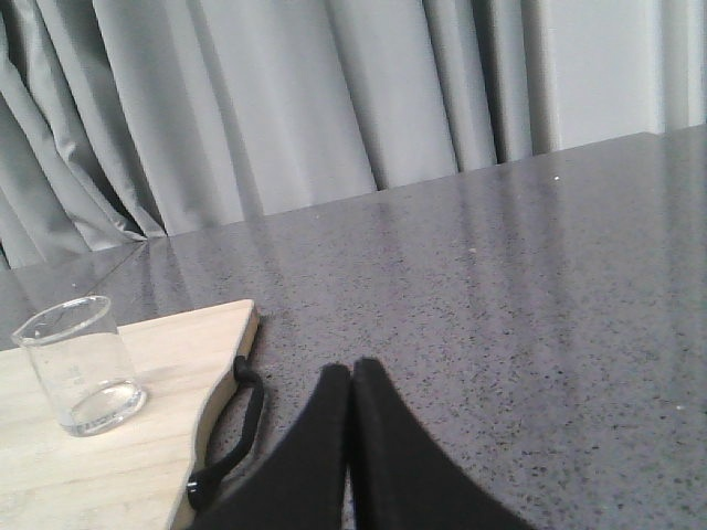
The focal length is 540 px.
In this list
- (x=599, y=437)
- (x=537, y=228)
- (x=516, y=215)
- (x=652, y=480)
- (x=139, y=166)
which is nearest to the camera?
(x=652, y=480)

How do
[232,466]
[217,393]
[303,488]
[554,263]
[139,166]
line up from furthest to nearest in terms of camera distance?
[139,166] > [554,263] > [217,393] > [232,466] > [303,488]

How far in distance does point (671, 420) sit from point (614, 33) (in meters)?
0.572

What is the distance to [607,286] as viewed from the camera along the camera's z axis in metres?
0.346

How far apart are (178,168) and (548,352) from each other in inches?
22.06

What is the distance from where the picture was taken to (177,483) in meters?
0.234

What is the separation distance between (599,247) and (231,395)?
0.281 meters

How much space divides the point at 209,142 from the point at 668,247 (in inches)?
21.76

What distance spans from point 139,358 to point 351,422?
0.304 meters

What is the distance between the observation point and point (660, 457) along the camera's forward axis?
0.212m

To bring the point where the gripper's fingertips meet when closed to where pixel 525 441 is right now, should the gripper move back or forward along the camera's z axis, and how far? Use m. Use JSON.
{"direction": "forward", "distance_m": 0.119}

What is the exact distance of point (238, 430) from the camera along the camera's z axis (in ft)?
0.949

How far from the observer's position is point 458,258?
0.441 m

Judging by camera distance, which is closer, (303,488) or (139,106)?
(303,488)

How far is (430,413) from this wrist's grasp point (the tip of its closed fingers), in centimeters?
16.0

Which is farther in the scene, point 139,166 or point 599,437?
point 139,166

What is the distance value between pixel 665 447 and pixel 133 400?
0.259 m

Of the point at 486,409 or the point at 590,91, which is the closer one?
the point at 486,409

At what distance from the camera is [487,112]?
0.702 m

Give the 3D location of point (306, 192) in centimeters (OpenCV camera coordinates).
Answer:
(-6.8, -8.1, 71.7)

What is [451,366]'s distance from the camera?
0.301 meters

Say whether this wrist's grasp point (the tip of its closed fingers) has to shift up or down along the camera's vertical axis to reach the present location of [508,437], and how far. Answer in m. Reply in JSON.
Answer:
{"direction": "down", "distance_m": 0.050}

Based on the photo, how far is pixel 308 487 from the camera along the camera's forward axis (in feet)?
0.230

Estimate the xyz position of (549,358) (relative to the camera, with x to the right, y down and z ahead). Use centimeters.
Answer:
(10.2, 5.6, 28.8)

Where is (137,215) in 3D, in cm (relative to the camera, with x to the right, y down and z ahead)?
(-29.1, -5.0, 71.9)

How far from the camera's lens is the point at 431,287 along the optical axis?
400 mm

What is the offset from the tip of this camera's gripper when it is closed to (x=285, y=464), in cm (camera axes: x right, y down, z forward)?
(-1.1, -0.2, -4.1)
